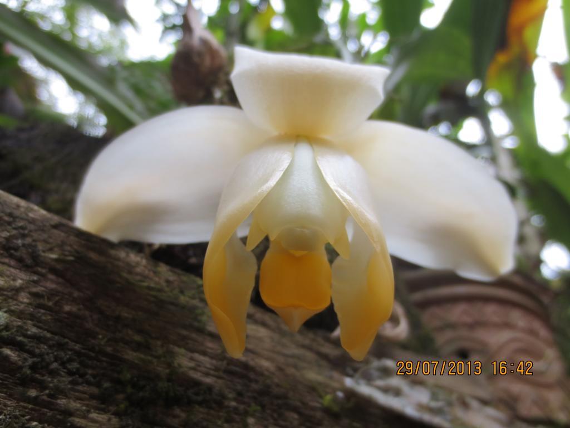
Which of these two is further from the camera: the spot at pixel [408, 109], the spot at pixel [189, 50]?
the spot at pixel [408, 109]
I'd like the distance from the camera to the dried brown bud.
around 229 mm
Estimate the distance from the camera to the spot at pixel [406, 197].
around 186 mm
Find the distance between the spot at pixel [435, 280] and the camera.
around 313 mm
